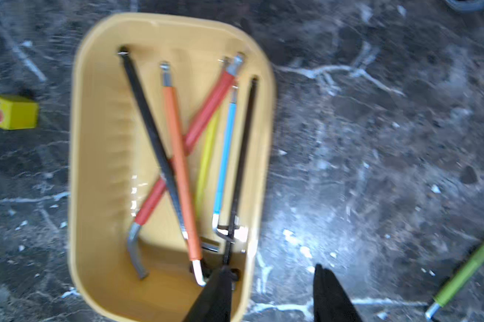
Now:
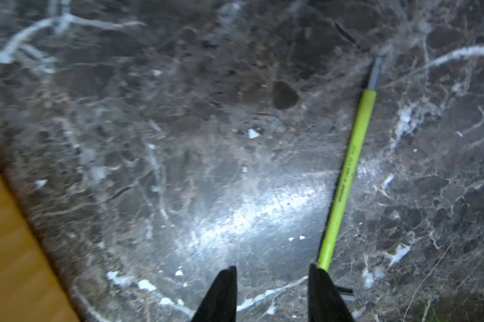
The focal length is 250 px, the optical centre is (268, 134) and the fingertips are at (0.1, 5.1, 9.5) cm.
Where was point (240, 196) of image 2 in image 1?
[405, 224]
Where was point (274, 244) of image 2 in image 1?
[409, 268]
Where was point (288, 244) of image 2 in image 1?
[419, 273]
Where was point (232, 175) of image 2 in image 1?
[407, 208]
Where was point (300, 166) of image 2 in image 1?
[456, 225]
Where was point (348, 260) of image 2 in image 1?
[456, 306]
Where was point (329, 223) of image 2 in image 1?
[457, 273]
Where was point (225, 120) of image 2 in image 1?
[422, 172]
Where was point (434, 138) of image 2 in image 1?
out of view
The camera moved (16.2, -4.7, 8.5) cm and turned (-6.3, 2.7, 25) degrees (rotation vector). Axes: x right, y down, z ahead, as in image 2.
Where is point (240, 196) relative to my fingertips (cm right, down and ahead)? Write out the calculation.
Same point in image 1: (405, 224)
Lens distortion: small
Without the rotation = (405, 224) rotated by (6.3, -2.7, -25) degrees = (406, 133)
Disparity in x = 406 - 240 = 166 px
Pixels from centre = 406 - 268 = 138 px
Depth = (focal length * move right - pixels from centre * move ahead) / disparity = (250 * 16.2 - 138 * 8.5) / 166 = (4050 - 1173) / 166 = 2877 / 166 = 17.3 cm
Right of the camera ≈ -2.0 cm
Down from the camera ≈ 4.0 cm
Offset = (right, down, depth) - fingertips = (-2.0, 4.0, 17.3) - (0.1, 5.1, 9.5) = (-2.1, -1.1, 7.8) cm
Between the fingers? no
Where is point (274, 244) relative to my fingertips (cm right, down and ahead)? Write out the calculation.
Same point in image 1: (409, 268)
Lens distortion: small
Without the rotation = (409, 268) rotated by (6.3, -2.7, -25) degrees = (424, 168)
Disparity in x = 424 - 274 = 150 px
Pixels from centre = 424 - 268 = 156 px
Depth = (focal length * move right - pixels from centre * move ahead) / disparity = (250 * 16.2 - 156 * 8.5) / 150 = (4050 - 1326) / 150 = 2724 / 150 = 18.2 cm
Right of the camera ≈ 0.4 cm
Down from the camera ≈ 7.5 cm
Offset = (right, down, depth) - fingertips = (0.4, 7.5, 18.2) - (0.1, 5.1, 9.5) = (0.3, 2.4, 8.7) cm
Between the fingers? no
